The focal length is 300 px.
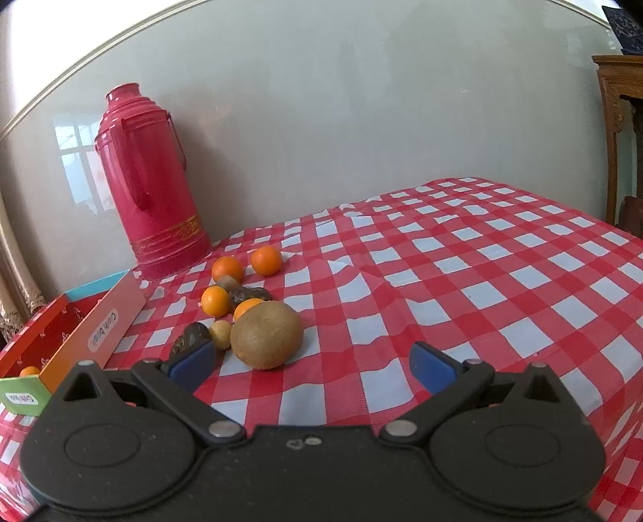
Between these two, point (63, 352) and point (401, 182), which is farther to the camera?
point (401, 182)

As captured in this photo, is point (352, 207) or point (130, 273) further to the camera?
point (352, 207)

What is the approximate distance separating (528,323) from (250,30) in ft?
2.145

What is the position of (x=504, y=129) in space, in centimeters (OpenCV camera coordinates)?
(45.9, -34.3, 55.0)

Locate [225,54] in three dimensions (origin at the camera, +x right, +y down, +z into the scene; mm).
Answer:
(-176, -437, 462)

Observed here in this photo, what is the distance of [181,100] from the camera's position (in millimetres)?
493

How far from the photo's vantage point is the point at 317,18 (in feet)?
1.453

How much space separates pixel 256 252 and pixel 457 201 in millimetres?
337

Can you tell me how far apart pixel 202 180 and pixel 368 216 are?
0.348 metres

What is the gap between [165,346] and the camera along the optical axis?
0.926 feet

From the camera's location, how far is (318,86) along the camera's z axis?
0.507 m

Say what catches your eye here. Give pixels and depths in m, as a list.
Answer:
- red thermos (148, 185): 0.417 m

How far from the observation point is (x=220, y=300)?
0.302 meters

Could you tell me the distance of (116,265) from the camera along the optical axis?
61.9cm

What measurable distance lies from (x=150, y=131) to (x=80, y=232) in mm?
385

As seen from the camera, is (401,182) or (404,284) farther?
(401,182)

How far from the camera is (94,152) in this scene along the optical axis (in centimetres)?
50.9

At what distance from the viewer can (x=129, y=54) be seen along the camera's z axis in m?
0.427
